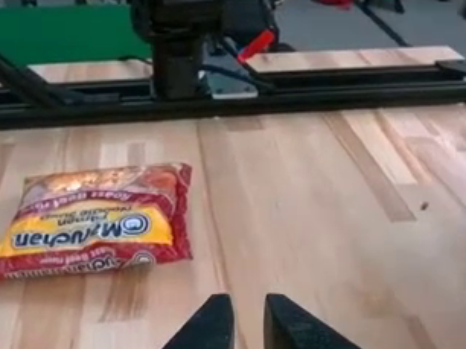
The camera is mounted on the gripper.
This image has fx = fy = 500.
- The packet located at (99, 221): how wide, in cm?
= 12.9
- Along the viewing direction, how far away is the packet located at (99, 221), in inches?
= 13.8
